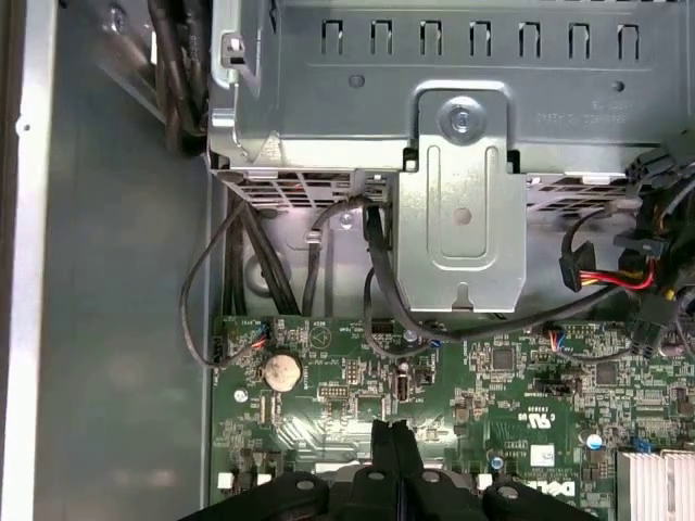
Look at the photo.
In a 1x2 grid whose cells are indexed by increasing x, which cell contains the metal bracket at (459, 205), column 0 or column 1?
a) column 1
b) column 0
a
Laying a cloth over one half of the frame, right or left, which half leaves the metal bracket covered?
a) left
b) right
b
